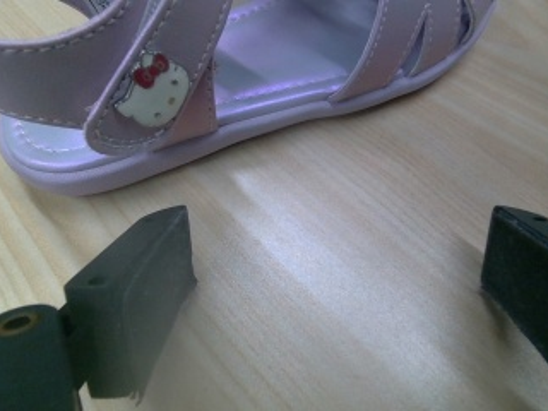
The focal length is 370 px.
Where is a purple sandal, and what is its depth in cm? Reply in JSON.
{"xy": [180, 76], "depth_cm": 8.1}
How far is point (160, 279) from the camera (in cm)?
7.3
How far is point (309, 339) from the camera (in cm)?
9.5
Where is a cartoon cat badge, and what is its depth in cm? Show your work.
Position in the image: (151, 103)
Endpoints: (141, 122), (170, 62)
Span in the image = √((170 - 141)² + (122 - 62)²) = 67 px
Physical span ≈ 1.4 cm
Depth = focal length · physical span / span in the image = 370 · 1.4 / 67 = 7.7 cm
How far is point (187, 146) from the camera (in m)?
0.110
